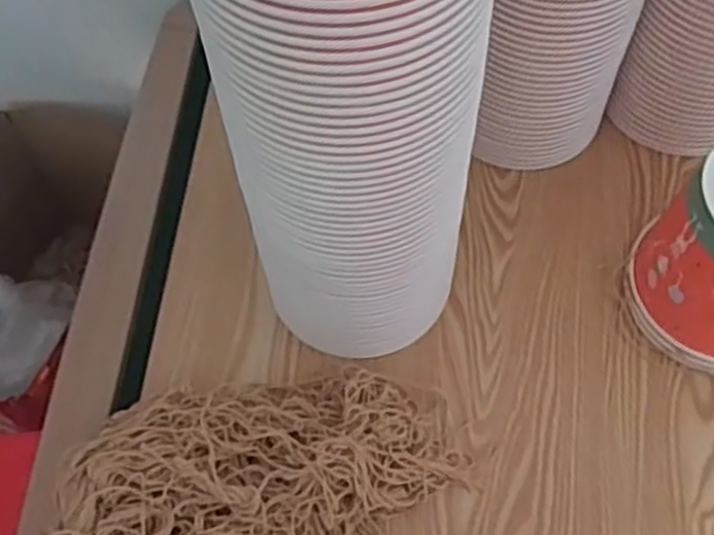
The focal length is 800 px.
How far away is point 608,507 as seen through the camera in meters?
0.621

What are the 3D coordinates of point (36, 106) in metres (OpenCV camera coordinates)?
(-0.437, -0.216, 1.157)

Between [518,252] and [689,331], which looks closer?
[689,331]

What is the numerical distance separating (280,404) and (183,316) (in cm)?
14.1

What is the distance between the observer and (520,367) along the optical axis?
68.5cm

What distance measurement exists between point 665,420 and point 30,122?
36.57 inches

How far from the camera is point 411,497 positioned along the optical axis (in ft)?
2.001

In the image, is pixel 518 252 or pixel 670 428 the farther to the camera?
pixel 518 252

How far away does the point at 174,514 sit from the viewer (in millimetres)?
594

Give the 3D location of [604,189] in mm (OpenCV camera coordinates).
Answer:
(245, -75, 782)

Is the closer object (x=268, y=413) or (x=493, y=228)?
(x=268, y=413)

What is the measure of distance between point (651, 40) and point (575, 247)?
193 mm

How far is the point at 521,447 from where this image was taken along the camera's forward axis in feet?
2.131

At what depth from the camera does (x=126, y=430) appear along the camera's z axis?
61.4 cm

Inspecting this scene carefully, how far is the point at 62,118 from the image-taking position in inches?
46.83

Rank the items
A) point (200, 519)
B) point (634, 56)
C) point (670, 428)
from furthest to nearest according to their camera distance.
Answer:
point (634, 56)
point (670, 428)
point (200, 519)

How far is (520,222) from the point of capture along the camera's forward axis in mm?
763

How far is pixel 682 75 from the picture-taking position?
0.733 m

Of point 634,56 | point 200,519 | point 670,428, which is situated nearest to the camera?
point 200,519

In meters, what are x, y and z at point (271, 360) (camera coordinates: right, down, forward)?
(-0.072, 0.082, 0.693)

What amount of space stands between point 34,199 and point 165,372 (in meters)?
0.611

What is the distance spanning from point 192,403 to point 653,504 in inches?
14.96

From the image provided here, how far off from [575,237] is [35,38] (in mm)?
791
